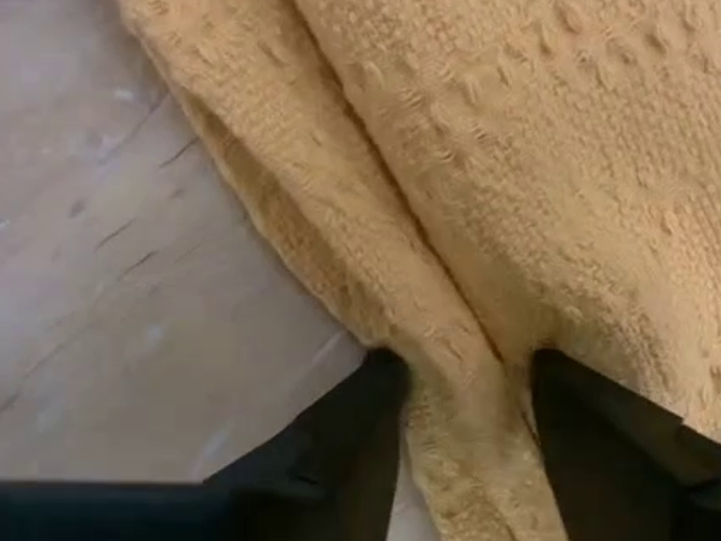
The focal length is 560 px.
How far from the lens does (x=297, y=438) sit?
69 mm

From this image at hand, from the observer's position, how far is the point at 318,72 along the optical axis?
94 mm

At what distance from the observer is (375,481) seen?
0.08 metres

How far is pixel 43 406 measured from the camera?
87mm

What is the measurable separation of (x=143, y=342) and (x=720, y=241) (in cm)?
11.5

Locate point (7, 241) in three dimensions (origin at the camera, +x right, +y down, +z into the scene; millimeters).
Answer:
(-53, -4, 87)

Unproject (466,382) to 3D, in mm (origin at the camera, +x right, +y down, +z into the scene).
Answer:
(19, 20, 97)

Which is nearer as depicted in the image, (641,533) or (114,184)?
(641,533)

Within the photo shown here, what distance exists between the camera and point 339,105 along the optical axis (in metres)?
0.10

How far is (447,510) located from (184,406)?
0.167 ft

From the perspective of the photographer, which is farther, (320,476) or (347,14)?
(347,14)

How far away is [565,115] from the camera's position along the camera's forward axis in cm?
10.2

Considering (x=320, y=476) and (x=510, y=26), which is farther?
(x=510, y=26)

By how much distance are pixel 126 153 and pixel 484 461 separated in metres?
0.08

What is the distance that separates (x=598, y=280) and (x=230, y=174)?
0.220ft

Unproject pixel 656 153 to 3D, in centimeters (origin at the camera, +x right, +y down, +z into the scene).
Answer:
(6.0, -2.4, 10.8)

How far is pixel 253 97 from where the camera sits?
0.09 metres

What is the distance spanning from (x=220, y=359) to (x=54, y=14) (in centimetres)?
5.9

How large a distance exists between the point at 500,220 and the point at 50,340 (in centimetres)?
7.5

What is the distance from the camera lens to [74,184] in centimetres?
9.0

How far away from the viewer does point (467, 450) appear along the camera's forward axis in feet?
0.33
